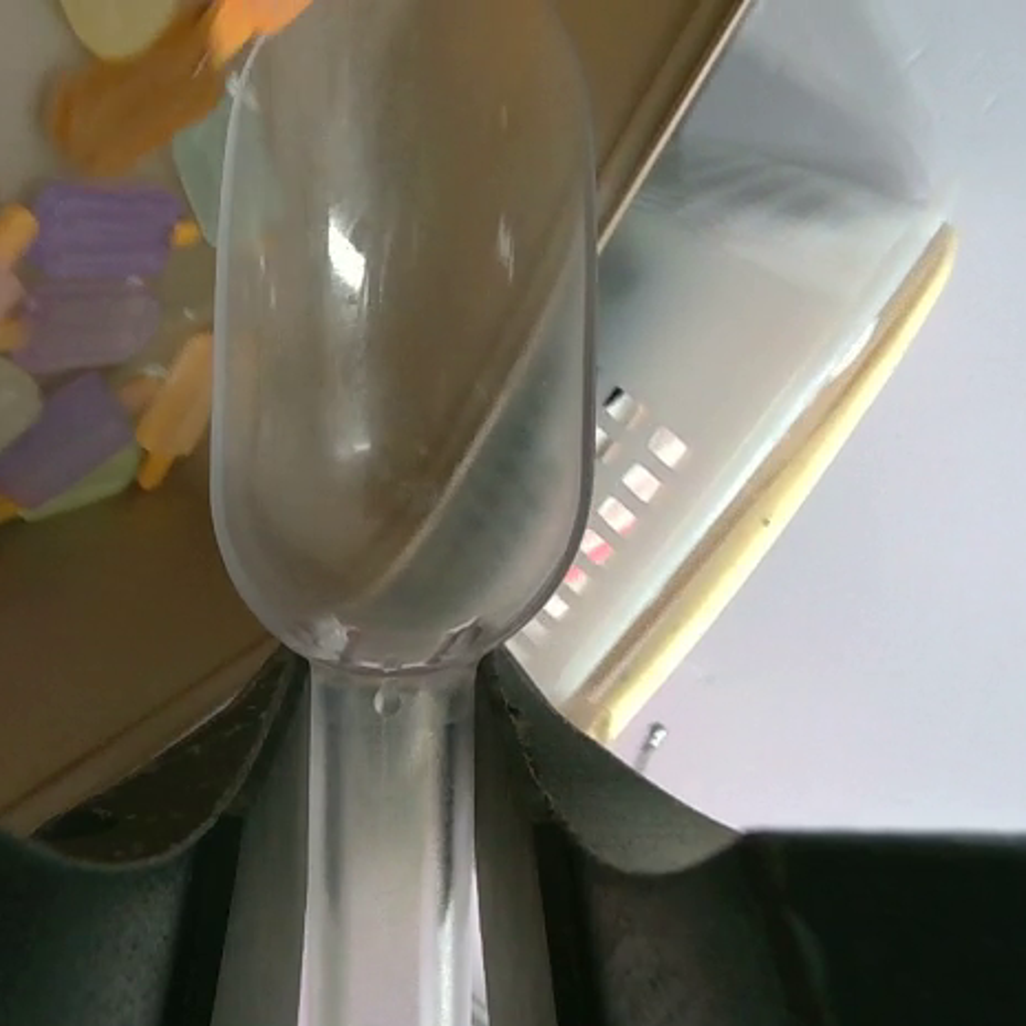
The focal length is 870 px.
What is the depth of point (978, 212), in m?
0.346
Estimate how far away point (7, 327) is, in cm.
13.1
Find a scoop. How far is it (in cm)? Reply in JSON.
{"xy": [407, 232], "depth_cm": 12.8}
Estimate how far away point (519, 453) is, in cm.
13.3
